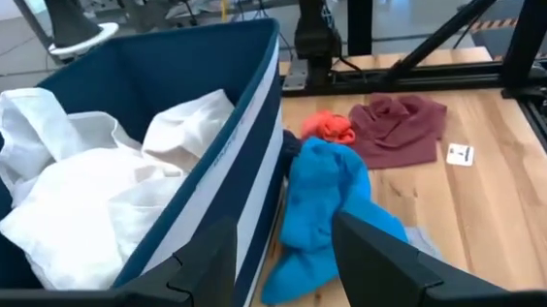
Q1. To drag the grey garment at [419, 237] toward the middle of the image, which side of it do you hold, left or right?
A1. left

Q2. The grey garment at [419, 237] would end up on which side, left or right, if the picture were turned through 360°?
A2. right

